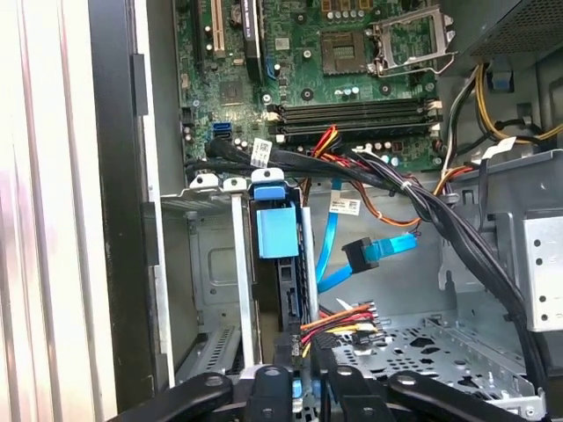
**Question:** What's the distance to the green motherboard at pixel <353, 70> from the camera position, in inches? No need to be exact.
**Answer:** 13 inches

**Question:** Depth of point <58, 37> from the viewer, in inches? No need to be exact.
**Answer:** 14 inches

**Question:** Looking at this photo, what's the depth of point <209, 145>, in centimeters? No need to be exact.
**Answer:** 29 centimeters

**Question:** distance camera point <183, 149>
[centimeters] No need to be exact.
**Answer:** 33 centimeters

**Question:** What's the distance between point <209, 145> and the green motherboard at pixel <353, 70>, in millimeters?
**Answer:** 157 millimeters

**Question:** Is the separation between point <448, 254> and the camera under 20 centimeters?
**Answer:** no

